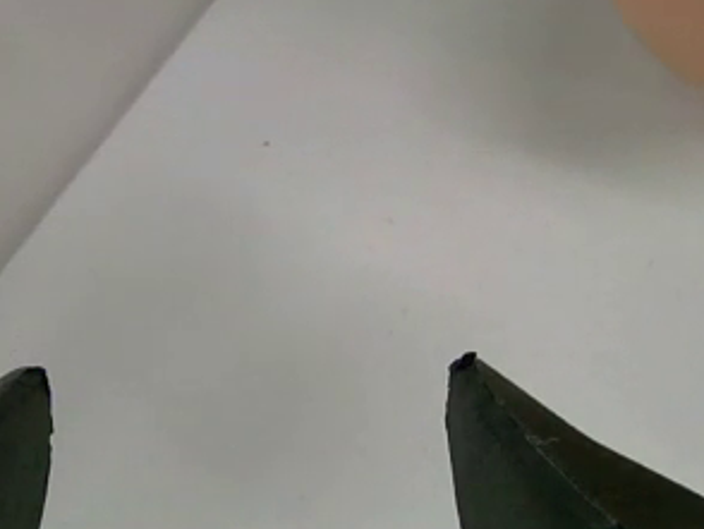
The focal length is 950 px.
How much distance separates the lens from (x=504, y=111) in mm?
575

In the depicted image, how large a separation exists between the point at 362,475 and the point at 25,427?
37.1 centimetres

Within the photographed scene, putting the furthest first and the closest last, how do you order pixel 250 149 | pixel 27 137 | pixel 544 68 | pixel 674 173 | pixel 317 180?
pixel 27 137 > pixel 250 149 > pixel 317 180 > pixel 544 68 > pixel 674 173

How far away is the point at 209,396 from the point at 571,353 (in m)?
0.239

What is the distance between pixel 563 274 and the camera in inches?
19.06

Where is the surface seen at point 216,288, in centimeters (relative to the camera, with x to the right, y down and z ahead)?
(-9.4, 1.6, 64.8)

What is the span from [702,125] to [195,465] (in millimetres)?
339

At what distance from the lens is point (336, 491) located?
49.2 centimetres

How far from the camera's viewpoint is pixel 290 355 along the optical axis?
0.568m

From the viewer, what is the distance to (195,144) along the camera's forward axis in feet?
2.527

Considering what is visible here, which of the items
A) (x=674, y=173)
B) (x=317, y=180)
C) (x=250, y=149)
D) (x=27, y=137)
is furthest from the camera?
(x=27, y=137)

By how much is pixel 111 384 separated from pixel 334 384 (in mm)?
203

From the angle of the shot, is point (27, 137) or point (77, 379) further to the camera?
point (27, 137)

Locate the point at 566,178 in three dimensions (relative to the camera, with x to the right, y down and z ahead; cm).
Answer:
(11.4, -4.6, 51.7)

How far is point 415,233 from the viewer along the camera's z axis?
22.14 inches

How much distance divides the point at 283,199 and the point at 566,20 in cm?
21.8

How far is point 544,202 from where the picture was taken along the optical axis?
1.694 ft

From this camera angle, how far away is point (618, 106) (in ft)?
1.715

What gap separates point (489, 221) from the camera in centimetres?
53.3

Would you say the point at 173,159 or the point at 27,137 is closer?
the point at 173,159

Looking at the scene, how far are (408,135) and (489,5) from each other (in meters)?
0.108

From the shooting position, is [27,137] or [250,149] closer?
[250,149]

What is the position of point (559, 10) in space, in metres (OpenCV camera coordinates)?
(0.127, -0.158, 0.596)
